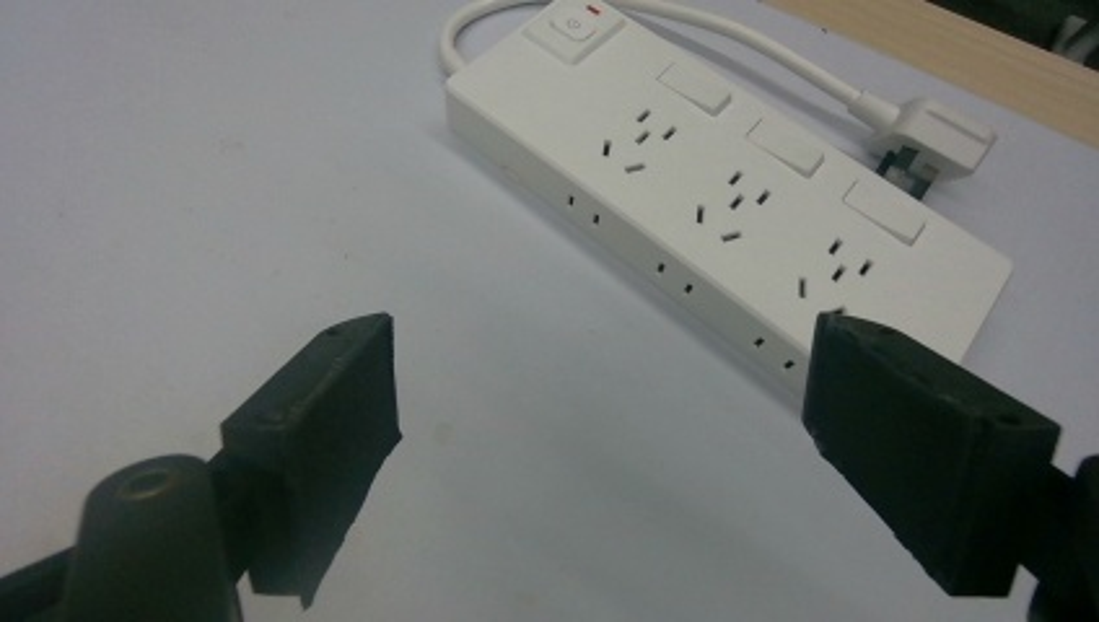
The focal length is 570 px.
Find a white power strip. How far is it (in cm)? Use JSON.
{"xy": [758, 224], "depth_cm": 20.4}
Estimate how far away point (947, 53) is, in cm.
31.9
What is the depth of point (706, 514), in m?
0.183
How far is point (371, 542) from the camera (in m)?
0.173
